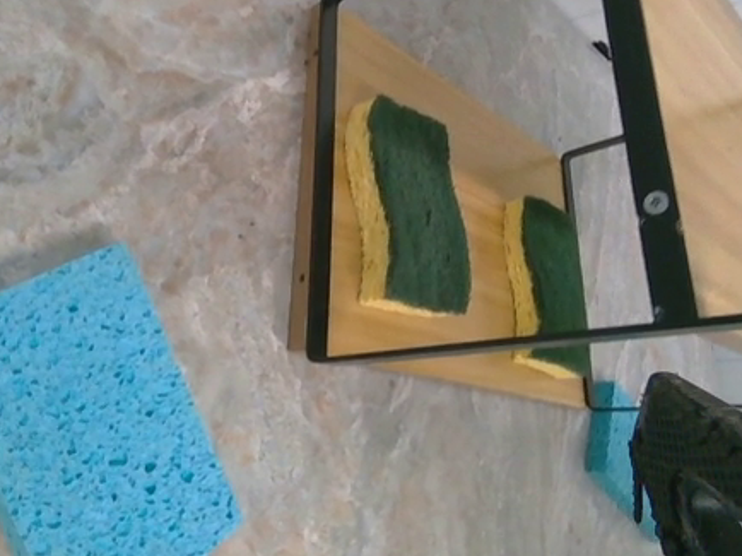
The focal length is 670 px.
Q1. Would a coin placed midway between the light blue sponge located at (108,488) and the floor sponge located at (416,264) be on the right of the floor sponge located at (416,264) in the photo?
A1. No.

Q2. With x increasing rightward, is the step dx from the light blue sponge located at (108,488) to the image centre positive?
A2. Yes.

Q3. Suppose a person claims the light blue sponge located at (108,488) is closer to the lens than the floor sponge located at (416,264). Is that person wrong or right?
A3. Right.

